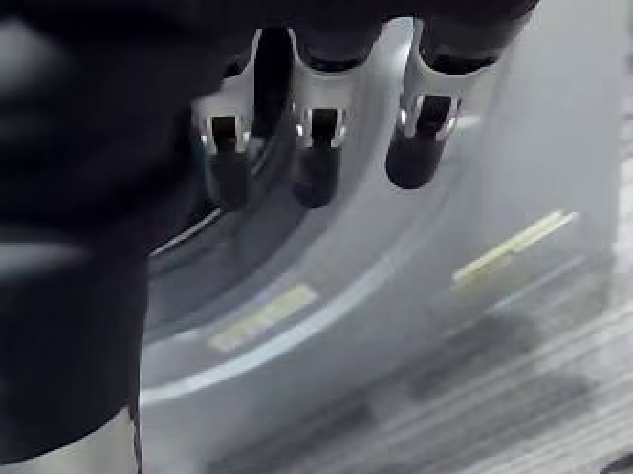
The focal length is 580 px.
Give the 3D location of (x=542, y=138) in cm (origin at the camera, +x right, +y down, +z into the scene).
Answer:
(13.8, -5.9, 39.1)

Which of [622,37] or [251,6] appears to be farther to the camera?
[622,37]

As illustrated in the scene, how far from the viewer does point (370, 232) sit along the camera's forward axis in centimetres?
40.3

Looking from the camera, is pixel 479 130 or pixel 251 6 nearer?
pixel 251 6

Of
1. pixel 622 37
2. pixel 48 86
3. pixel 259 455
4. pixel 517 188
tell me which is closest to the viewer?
pixel 48 86

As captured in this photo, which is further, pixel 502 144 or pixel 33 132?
pixel 502 144

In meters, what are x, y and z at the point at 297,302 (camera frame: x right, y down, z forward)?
(-0.015, 0.051, 0.442)

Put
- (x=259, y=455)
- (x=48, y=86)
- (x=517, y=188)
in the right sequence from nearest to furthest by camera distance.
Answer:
(x=48, y=86)
(x=517, y=188)
(x=259, y=455)

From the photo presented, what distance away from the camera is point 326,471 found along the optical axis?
24.67 inches

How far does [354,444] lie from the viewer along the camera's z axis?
0.626 meters

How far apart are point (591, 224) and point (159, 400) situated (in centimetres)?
40.0

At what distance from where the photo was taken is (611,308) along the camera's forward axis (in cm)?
58.0

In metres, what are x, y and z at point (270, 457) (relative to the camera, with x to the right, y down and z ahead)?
(-0.053, 0.263, 0.659)

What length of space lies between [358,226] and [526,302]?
0.297 metres

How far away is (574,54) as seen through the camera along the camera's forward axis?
1.118ft

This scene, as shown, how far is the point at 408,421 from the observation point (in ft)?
2.012

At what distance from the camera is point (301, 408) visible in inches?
24.64

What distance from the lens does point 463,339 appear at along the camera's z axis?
0.626 metres

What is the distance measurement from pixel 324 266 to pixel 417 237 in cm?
7.0

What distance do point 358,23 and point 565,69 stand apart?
311 mm

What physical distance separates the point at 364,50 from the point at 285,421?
0.584 meters

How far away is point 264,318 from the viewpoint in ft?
1.463

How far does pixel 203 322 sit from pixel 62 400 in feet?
1.288
